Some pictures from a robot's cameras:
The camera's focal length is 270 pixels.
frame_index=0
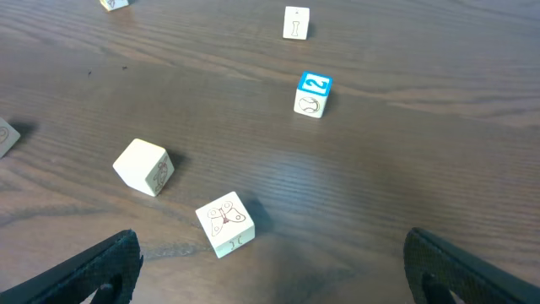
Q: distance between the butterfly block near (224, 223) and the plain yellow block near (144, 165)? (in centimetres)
7.5

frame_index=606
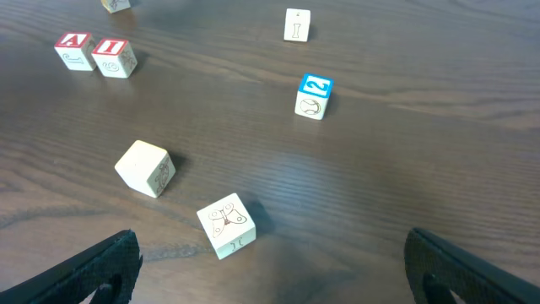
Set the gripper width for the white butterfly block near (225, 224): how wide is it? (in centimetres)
3.1

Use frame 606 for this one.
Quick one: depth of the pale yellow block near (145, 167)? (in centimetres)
20.2

